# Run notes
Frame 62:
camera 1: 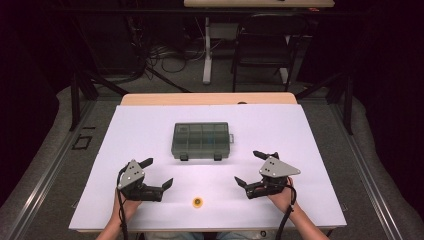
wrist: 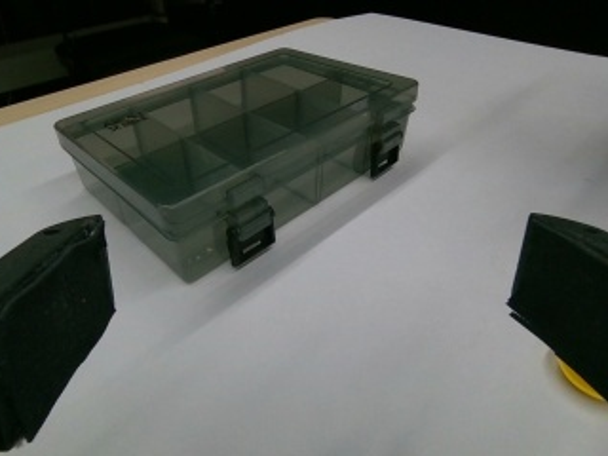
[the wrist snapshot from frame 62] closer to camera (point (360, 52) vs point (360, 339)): Point (360, 339)
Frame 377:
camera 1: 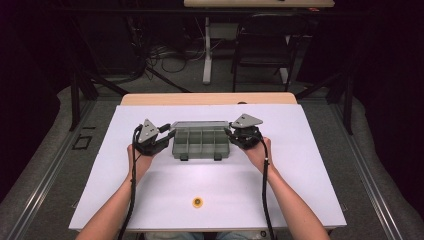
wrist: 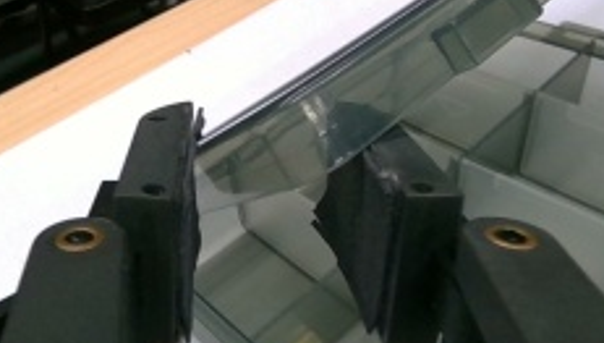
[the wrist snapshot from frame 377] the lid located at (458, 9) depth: 11.3 centimeters
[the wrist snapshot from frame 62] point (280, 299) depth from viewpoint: 20.0 centimeters
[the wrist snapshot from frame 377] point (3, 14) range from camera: 177.1 centimeters
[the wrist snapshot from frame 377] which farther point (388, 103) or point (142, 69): Point (142, 69)
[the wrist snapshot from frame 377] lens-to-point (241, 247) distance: 22.9 centimeters
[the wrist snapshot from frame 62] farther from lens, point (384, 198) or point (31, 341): Point (384, 198)
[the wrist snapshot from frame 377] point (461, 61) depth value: 10.5 centimeters
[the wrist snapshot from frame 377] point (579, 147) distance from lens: 22.3 centimeters
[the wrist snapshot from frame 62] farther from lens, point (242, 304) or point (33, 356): Point (242, 304)
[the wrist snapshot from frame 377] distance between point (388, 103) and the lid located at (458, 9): 2.9 centimeters
